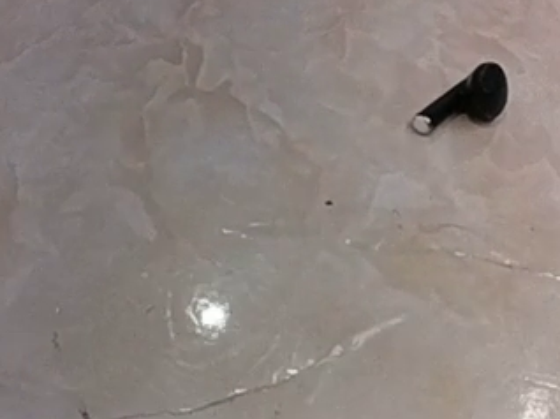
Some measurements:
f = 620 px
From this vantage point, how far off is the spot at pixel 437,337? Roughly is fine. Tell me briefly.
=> Looks like 127mm.
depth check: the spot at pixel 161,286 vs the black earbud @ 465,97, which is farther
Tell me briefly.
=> The black earbud @ 465,97, I'd say.
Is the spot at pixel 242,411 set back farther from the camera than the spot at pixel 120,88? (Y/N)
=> N
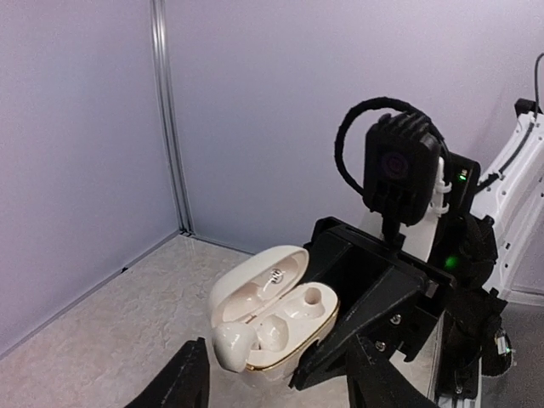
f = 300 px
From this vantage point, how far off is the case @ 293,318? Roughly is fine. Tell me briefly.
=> Looks like 112mm.
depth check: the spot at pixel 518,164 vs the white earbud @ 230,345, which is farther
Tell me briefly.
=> The spot at pixel 518,164, I'd say.
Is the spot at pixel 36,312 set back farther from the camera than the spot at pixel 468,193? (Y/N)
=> Y
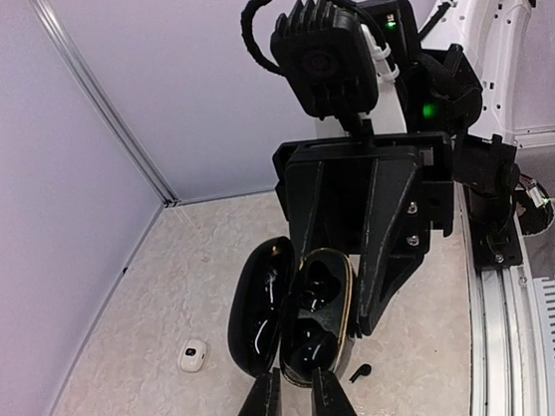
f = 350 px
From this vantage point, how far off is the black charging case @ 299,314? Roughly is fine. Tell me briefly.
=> Looks like 126mm.
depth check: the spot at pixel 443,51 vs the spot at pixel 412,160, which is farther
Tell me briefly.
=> The spot at pixel 443,51, I'd say.
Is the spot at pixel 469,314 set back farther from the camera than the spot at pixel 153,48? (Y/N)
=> N
